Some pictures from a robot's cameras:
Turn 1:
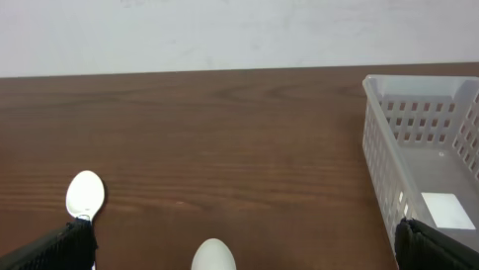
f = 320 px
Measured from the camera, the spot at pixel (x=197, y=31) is 56.3 cm away.
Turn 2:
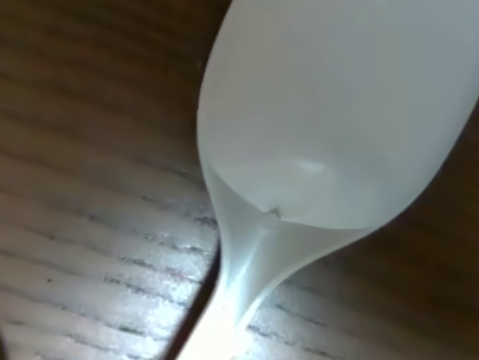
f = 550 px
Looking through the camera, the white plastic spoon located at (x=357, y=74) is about 8.0 cm away.
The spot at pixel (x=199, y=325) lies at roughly 9.5 cm from the camera.
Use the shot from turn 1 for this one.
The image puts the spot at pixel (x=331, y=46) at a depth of 58.0 cm.
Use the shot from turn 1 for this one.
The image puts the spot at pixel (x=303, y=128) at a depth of 44.1 cm.
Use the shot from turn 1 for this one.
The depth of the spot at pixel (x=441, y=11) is 54.3 cm.
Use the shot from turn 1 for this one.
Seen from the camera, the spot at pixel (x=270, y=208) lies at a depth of 32.7 cm.
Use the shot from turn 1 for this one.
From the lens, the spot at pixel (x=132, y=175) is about 37.3 cm away.
